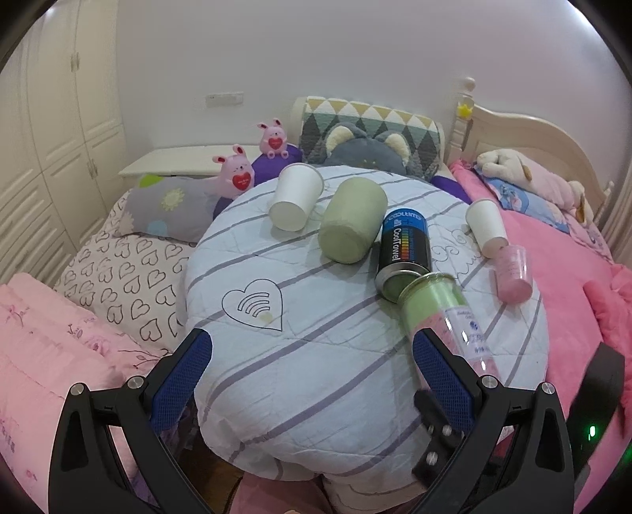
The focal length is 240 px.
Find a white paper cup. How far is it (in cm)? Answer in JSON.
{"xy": [301, 184], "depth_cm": 31.8}
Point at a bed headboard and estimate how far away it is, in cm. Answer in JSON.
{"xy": [484, 131], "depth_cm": 90.4}
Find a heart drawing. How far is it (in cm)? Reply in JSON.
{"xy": [257, 306], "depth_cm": 23.8}
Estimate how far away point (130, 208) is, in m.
0.919
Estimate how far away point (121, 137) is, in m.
1.241
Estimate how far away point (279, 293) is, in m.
0.252
